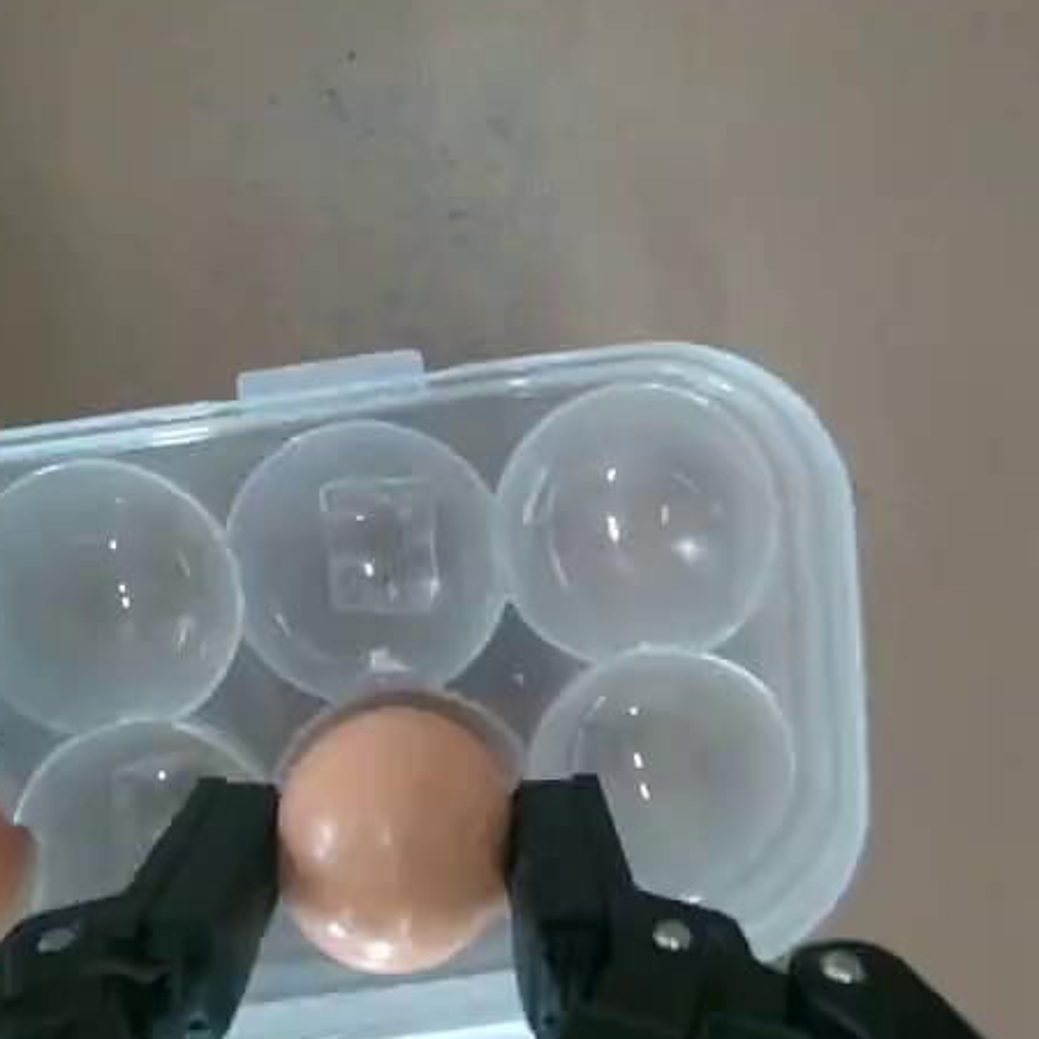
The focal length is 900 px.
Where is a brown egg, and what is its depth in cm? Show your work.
Pixel: (394, 827)
Opposite edges: (384, 973), (402, 701)
Size in the image = sqrt((402 - 384)**2 + (973 - 701)**2) = 273 px
Physical size ~ 3.8 cm
Distance = focal length * physical size / size in the image = 900 * 3.8 / 273 = 12.5 cm
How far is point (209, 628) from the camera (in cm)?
16.5
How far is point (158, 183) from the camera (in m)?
0.174
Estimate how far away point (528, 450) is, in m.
0.158
